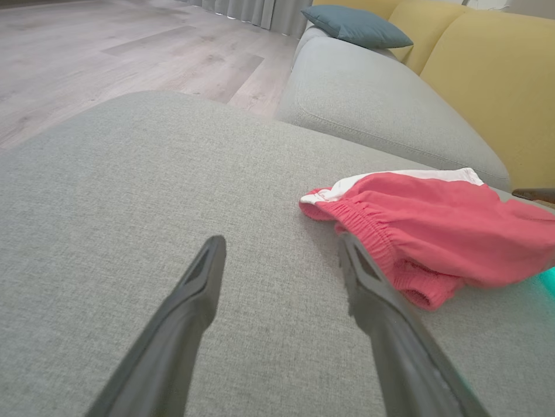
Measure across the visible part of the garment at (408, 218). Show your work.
True span ≈ 16.4 cm
Edge pixels: (338, 181), (523, 279)
Span in the image = √((523 − 338)² + (279 − 181)²) = 209 px
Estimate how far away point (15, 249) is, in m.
0.17
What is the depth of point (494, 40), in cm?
92.5
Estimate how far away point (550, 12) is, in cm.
110.4
